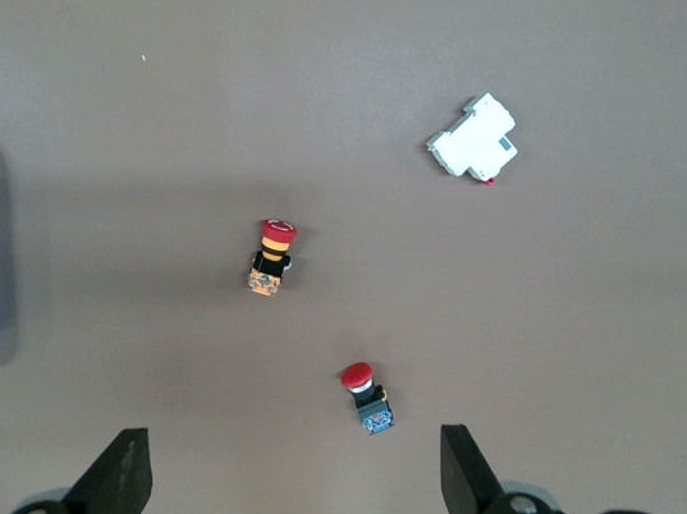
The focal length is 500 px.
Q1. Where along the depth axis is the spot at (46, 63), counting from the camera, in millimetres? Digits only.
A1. 489

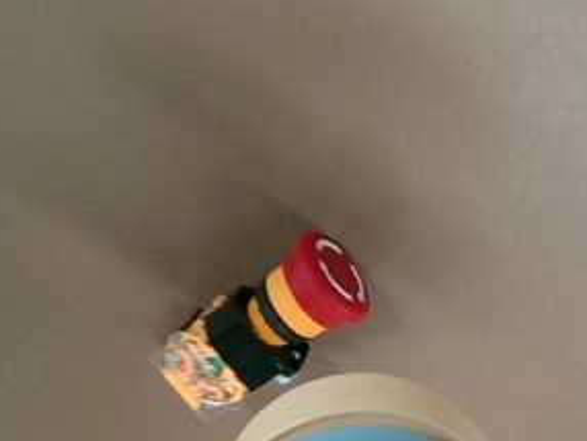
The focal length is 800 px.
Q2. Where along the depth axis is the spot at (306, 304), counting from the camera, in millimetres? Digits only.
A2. 279

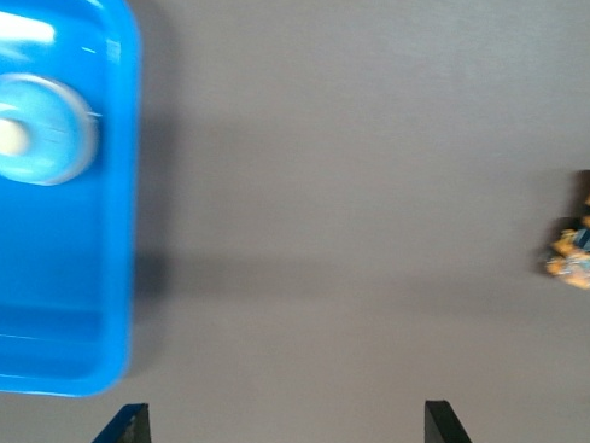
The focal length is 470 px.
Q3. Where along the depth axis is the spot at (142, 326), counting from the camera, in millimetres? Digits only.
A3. 338

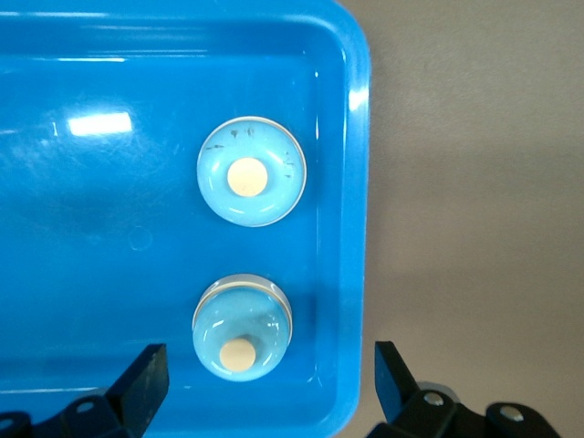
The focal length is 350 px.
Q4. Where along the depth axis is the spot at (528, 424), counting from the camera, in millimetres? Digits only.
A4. 91

